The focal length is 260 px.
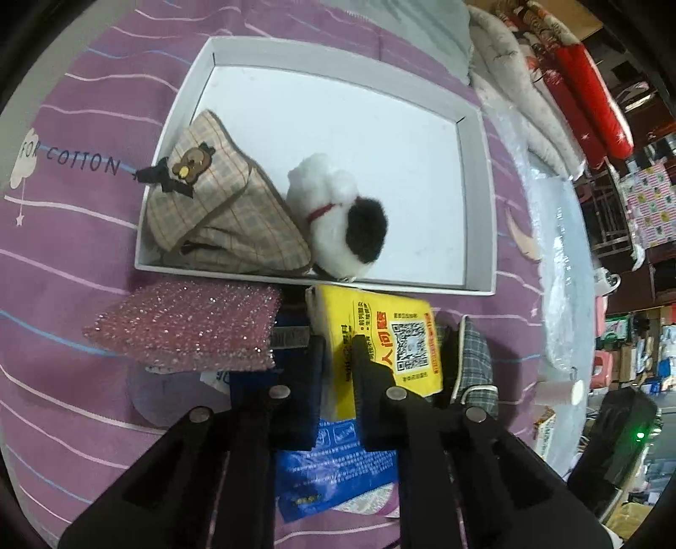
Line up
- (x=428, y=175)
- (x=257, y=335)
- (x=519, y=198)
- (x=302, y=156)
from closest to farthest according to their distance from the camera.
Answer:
1. (x=257, y=335)
2. (x=302, y=156)
3. (x=428, y=175)
4. (x=519, y=198)

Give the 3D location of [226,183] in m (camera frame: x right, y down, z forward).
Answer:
(-0.060, -0.053, 0.128)

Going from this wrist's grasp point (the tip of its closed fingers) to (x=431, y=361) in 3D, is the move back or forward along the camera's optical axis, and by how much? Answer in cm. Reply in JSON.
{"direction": "forward", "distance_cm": 2.9}

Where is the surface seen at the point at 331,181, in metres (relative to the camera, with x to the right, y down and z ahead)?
(-0.002, -0.059, 0.149)

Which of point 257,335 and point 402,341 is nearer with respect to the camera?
point 257,335

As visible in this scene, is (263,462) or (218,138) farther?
(218,138)

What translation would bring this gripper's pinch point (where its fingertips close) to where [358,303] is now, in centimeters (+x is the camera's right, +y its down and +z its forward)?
(1.3, -2.1, 1.0)

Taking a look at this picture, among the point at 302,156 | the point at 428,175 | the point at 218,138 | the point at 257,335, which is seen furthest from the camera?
the point at 428,175

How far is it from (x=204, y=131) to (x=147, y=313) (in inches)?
4.54

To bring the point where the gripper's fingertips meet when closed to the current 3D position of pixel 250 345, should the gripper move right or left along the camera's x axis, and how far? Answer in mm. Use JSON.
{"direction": "left", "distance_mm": 29}

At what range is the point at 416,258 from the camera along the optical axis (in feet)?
0.683

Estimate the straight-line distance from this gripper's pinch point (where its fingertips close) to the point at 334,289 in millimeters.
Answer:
30

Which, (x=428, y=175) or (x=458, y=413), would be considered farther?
(x=428, y=175)

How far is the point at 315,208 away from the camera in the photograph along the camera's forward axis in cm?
15.3

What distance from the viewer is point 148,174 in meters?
0.115

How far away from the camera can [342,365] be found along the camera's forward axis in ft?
0.384

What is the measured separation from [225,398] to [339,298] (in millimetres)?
81

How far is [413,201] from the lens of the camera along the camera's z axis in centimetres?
21.0

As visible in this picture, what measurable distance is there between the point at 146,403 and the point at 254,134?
196 millimetres

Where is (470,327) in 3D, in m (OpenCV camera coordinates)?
(0.101, 0.037, 0.173)

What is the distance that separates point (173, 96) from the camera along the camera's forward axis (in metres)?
0.146

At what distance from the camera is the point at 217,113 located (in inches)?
6.32

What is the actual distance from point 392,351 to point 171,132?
20.1 cm

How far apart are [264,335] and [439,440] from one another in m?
0.069

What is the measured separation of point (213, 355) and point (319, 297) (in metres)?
0.063

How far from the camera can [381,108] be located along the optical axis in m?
0.206

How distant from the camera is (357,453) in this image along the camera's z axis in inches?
5.12
